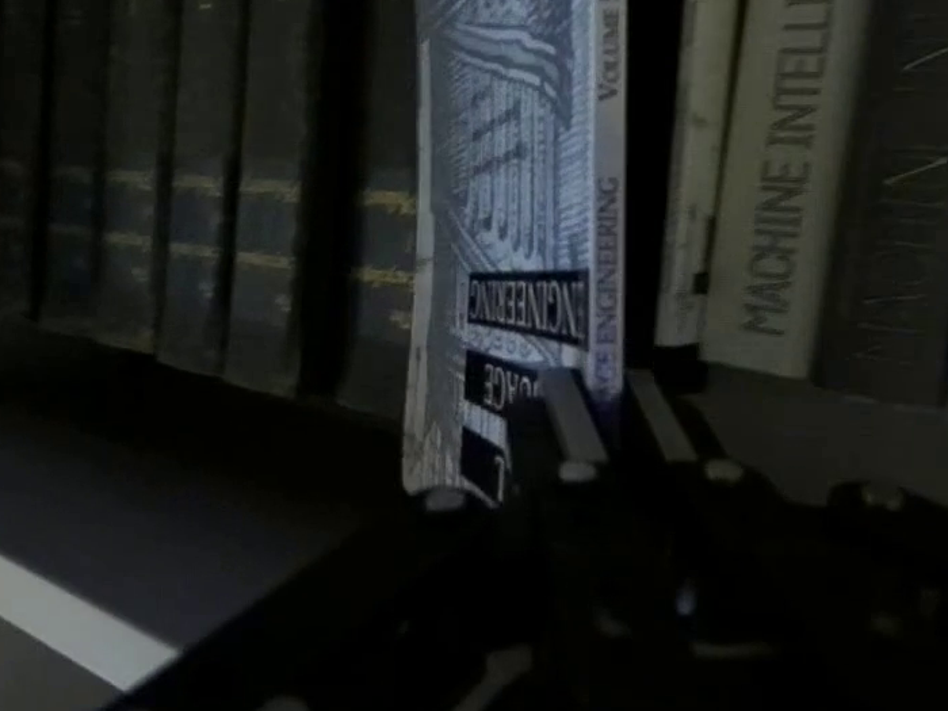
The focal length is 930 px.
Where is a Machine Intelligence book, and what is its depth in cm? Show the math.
Location: (796, 113)
Edge pixels: (736, 94), (852, 111)
Apparent span = √((852 − 736)² + (111 − 94)²) = 117 px
Physical span ≈ 3.9 cm
Depth = focal length × physical span ÷ apparent span = 930 × 3.9 ÷ 117 = 31.0 cm
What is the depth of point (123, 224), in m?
0.42
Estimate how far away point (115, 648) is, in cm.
30.8
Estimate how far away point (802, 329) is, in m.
0.32
